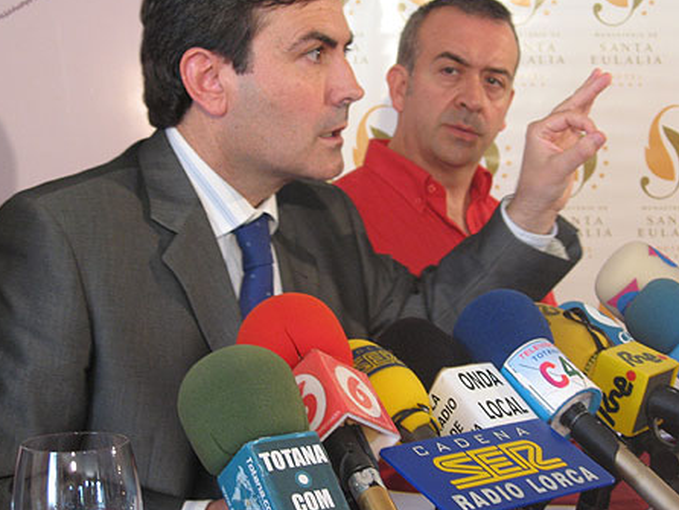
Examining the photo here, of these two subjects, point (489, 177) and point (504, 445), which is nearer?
point (504, 445)

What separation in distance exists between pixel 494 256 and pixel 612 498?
496mm

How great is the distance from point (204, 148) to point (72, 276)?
38 cm

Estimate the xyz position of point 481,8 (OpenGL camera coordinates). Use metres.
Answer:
(0.44, 0.76, -2.92)

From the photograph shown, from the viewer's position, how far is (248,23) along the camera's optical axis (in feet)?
5.34

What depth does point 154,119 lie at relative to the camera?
178cm

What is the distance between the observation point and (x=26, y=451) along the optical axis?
0.85m

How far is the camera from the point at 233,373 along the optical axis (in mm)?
908

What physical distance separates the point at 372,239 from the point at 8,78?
42.6 inches

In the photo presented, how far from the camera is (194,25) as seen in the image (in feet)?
5.42

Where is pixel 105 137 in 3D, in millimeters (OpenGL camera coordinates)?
(-664, 334, -2749)

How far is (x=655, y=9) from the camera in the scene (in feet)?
10.8

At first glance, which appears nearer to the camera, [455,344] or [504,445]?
[504,445]

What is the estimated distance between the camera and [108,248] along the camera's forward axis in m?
1.47

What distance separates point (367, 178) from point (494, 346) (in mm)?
1778

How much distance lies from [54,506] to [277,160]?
2.99ft

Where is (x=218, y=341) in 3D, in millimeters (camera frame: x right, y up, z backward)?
(-188, -135, -1504)

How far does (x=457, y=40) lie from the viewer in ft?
9.48

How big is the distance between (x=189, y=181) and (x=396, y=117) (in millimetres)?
1730

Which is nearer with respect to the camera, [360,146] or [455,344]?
[455,344]

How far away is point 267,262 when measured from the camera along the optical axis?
167 cm

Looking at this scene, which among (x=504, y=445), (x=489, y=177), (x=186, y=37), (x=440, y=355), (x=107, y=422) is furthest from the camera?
(x=489, y=177)

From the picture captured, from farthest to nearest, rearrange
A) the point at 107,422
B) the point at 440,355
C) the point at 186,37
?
the point at 186,37 → the point at 107,422 → the point at 440,355
